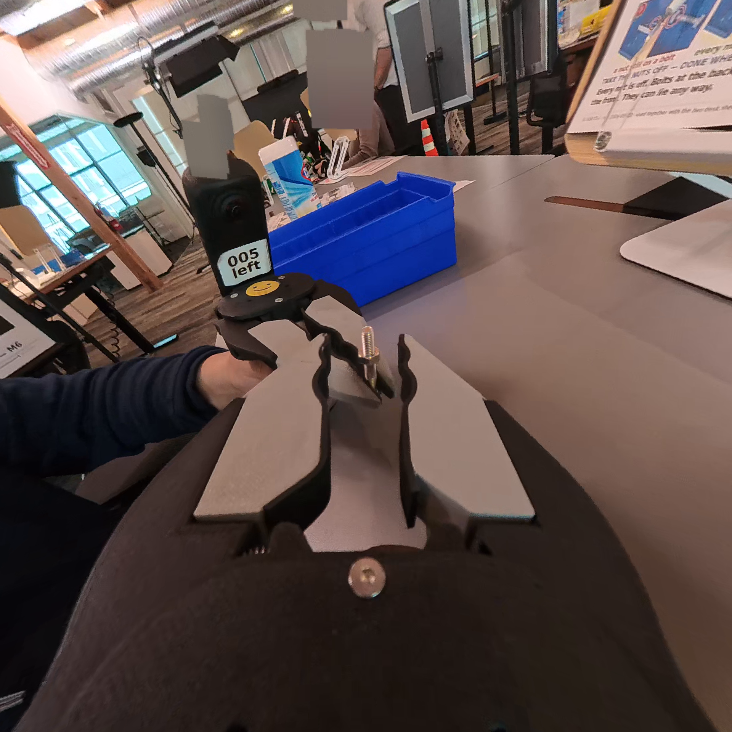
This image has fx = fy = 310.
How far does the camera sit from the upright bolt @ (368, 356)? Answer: That's 14.6 centimeters.
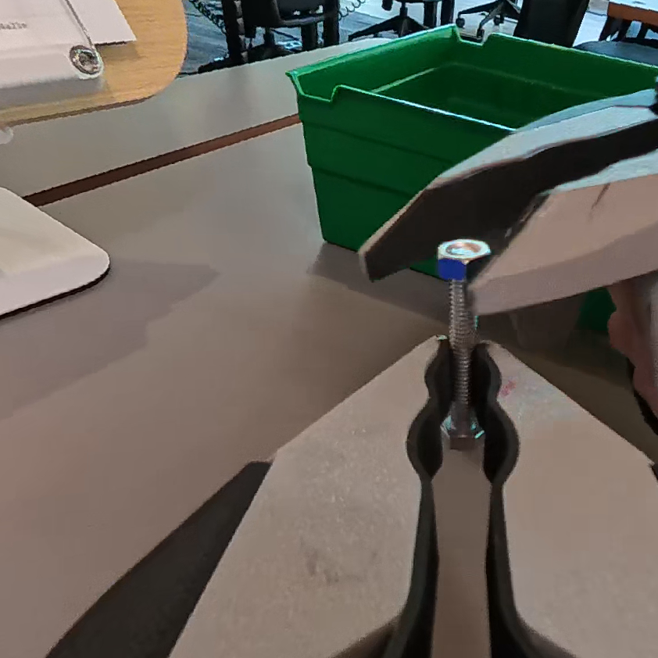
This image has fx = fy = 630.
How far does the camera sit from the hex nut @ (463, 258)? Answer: That's 11.7 centimeters.
